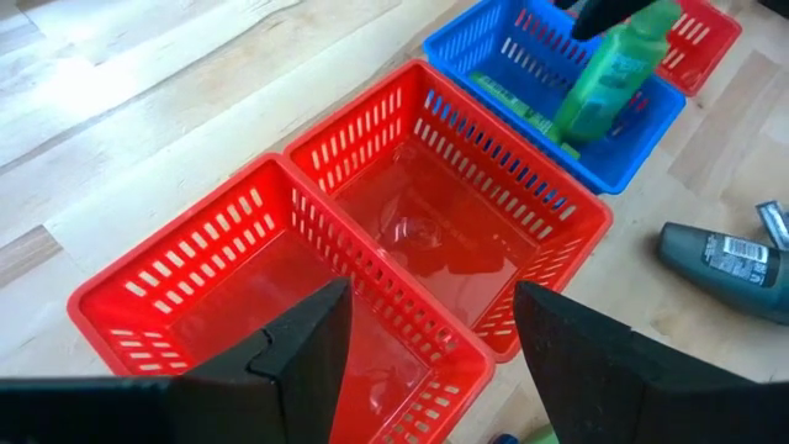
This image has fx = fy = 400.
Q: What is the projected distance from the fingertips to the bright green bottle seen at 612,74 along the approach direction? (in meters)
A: 0.161
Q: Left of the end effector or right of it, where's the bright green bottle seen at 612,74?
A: right
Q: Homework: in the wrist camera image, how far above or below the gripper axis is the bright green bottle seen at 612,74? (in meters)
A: 0.060 up
